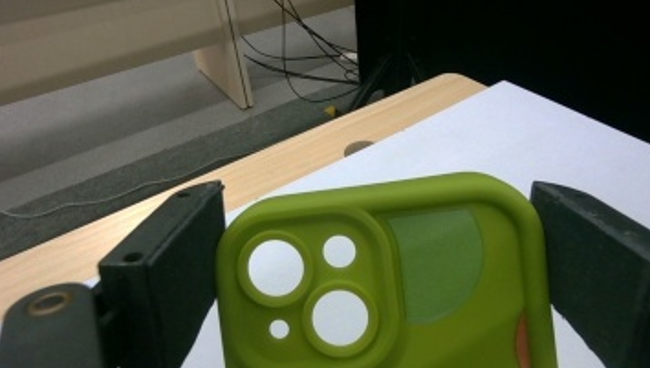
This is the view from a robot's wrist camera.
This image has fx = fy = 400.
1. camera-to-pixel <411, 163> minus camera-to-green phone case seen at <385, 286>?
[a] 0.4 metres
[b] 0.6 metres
a
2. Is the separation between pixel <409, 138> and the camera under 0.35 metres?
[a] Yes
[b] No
b
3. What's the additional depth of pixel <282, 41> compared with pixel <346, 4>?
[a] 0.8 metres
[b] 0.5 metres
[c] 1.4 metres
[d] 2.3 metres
b
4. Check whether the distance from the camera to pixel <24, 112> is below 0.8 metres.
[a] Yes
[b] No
b
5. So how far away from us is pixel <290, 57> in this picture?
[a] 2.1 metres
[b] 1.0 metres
a
